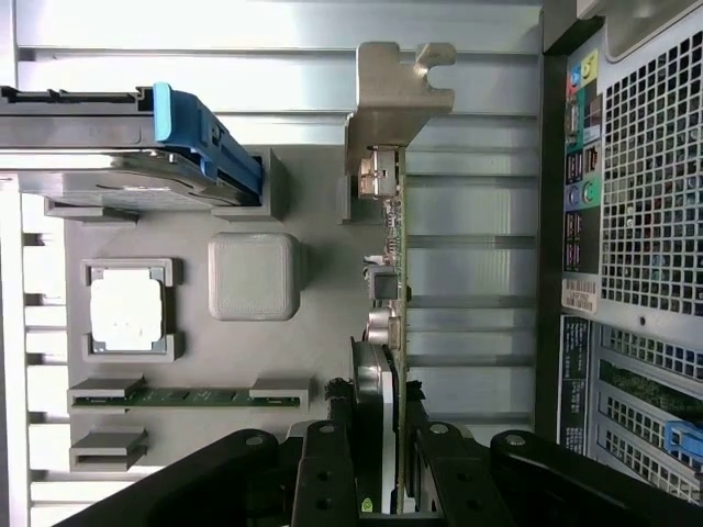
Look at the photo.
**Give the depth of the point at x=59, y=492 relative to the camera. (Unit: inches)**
~11.5in.

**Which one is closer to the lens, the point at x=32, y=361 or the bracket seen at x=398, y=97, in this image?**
The bracket seen at x=398, y=97.

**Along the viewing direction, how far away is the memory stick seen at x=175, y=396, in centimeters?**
~26.6cm.

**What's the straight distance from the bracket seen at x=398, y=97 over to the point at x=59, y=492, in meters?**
~0.342m.

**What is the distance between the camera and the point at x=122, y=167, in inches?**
~5.3in.

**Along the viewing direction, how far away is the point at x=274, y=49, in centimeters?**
~27.8cm.

